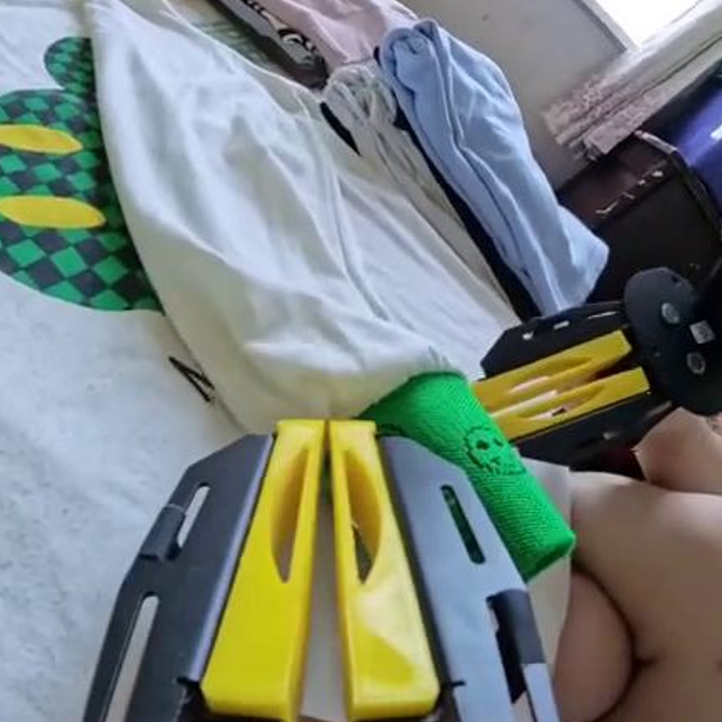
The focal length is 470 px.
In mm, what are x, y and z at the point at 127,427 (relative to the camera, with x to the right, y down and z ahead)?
(-97, 26, 178)

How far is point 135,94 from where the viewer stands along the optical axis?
29.3 centimetres

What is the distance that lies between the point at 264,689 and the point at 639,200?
55.24 inches

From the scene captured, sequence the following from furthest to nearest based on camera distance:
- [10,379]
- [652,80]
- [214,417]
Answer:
1. [652,80]
2. [214,417]
3. [10,379]

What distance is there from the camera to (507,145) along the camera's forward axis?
549mm

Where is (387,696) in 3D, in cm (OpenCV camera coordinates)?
(0.5, 4.8, 5.6)

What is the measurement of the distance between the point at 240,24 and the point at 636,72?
1.437 m

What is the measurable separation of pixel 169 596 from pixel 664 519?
1.264 ft

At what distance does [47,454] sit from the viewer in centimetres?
15.0

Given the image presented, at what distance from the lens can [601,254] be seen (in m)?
0.702

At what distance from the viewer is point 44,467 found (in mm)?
146

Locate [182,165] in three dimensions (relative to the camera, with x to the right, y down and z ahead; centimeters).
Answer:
(-11.1, -12.6, 27.2)

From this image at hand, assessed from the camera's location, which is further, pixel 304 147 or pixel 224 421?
pixel 304 147

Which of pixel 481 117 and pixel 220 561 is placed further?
pixel 481 117

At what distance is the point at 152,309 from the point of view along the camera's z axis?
220mm

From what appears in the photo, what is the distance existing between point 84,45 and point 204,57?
0.420 feet

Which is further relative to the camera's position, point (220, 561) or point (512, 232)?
point (512, 232)

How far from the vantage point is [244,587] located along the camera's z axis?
0.071 m

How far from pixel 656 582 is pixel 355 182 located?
438 mm

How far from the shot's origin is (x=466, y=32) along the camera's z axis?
160.5 cm

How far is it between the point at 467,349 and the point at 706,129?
1402 millimetres

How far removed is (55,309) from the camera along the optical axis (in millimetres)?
185

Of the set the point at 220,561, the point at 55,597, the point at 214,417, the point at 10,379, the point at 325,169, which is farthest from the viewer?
the point at 325,169
